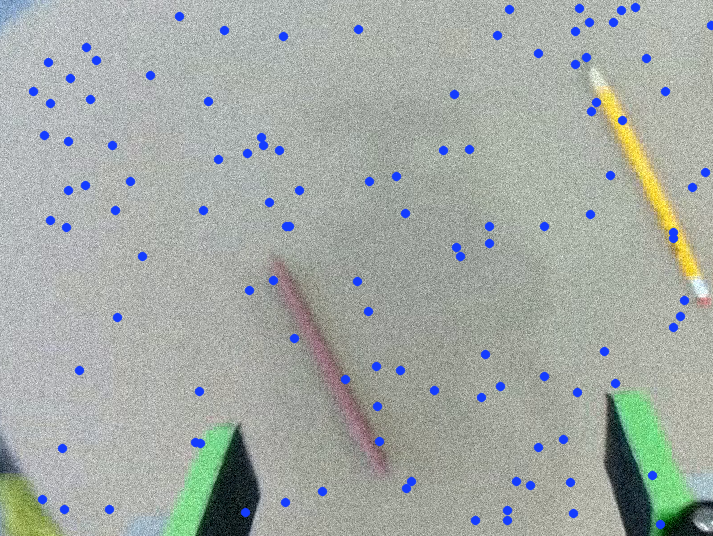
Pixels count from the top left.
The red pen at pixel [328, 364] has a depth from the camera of 373 millimeters.
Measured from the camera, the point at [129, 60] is 371 millimeters away.
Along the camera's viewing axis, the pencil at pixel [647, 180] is 337 millimeters out.
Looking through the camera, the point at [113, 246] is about 384 millimeters away.
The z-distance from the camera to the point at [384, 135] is 357 millimeters.
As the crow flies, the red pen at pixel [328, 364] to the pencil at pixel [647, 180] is 210 millimeters.
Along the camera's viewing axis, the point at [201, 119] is 369 millimeters out.
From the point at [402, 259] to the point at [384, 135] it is 70 millimeters.
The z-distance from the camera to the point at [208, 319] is 382 millimeters.
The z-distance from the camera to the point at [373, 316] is 369 millimeters.
